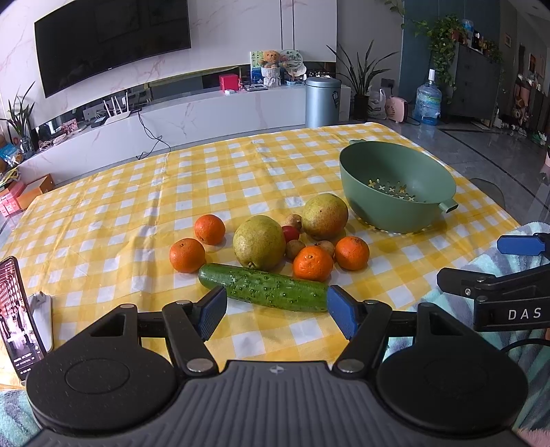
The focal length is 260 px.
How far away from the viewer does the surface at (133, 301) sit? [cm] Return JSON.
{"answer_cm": 28.1}

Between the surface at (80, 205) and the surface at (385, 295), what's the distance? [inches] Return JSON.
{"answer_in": 24.8}

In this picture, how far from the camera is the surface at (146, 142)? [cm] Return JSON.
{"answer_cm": 159.8}

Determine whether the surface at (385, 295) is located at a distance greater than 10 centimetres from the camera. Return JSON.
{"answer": true}

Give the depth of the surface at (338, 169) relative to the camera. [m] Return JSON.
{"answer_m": 0.518}

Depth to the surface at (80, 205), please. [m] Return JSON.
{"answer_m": 0.466}

